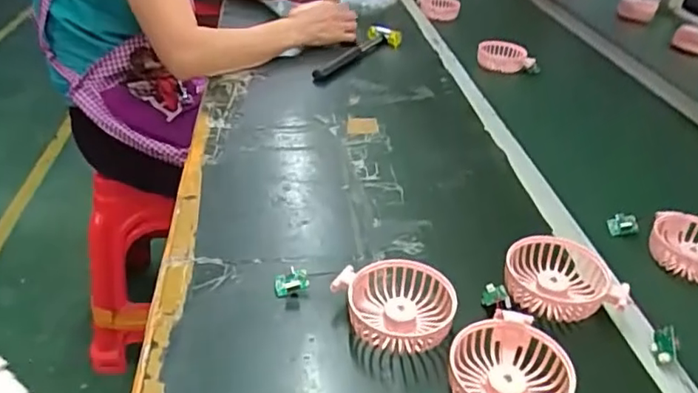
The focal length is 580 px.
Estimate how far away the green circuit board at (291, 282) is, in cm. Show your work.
Edge pixels: (274, 287), (307, 275)
Physical size: about 3.2 cm
Size in pixels = sqrt((307 - 274)^2 + (287 - 275)^2) = 35 px
Depth = focal length * physical size / size in pixels = 580 * 3.2 / 35 = 53.0 cm
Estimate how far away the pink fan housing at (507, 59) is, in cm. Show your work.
Edge pixels: (476, 54), (536, 61)
Physical size: about 11.1 cm
Size in pixels = sqrt((536 - 476)^2 + (61 - 54)^2) = 60 px
Depth = focal length * physical size / size in pixels = 580 * 11.1 / 60 = 107.3 cm
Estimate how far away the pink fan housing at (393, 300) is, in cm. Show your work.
Edge pixels: (331, 290), (455, 290)
Physical size: about 10.7 cm
Size in pixels = 455 - 331 = 124 px
Depth = focal length * physical size / size in pixels = 580 * 10.7 / 124 = 50.0 cm
